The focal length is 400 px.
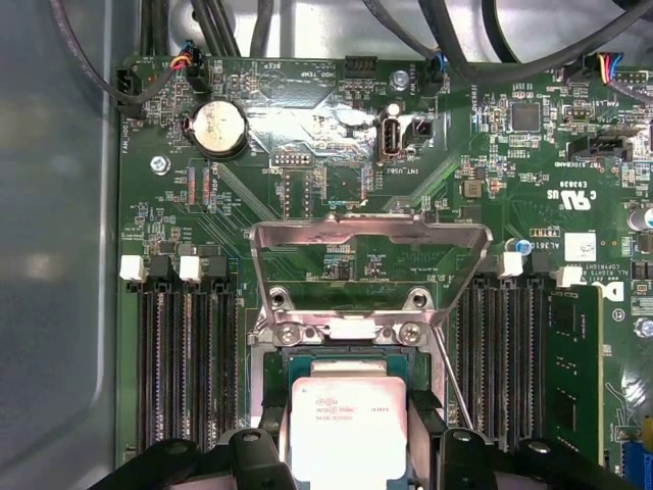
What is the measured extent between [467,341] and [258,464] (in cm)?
10.1

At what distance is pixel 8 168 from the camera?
105mm

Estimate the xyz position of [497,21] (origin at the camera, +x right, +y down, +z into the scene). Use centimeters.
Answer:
(7.2, -9.5, 16.7)

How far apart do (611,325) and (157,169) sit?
19.4cm

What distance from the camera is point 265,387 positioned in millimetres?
157

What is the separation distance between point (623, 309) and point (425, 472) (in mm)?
113

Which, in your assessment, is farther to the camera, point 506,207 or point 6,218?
point 506,207

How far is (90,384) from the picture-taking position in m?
0.144

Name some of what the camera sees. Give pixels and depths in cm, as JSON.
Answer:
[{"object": "metal load plate", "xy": [449, 232], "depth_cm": 16.2}, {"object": "socket", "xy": [272, 370], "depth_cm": 15.8}, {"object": "cpu", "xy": [349, 433], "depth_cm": 14.7}, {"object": "motherboard", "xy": [305, 152], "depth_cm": 16.1}]

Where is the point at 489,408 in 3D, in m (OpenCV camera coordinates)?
(0.065, 0.063, 0.159)

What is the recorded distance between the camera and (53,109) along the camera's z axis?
12.3 centimetres

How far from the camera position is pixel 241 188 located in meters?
0.160

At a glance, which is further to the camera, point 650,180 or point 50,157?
point 650,180

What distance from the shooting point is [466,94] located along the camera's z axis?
0.538 ft

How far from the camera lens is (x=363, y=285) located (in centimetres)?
16.1

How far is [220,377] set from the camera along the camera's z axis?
157mm

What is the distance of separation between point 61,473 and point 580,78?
9.40 inches

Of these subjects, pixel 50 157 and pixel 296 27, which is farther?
pixel 296 27
